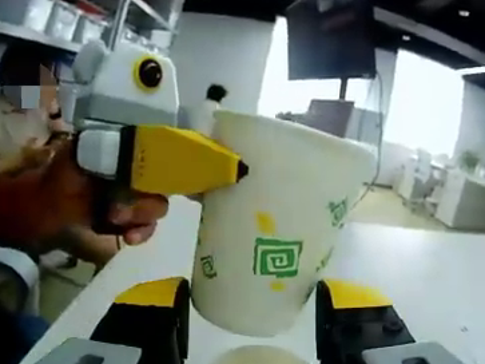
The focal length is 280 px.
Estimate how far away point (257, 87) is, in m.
4.850
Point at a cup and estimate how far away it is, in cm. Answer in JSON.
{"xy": [269, 226], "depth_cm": 9.6}
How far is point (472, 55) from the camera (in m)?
3.681
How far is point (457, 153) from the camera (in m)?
4.689
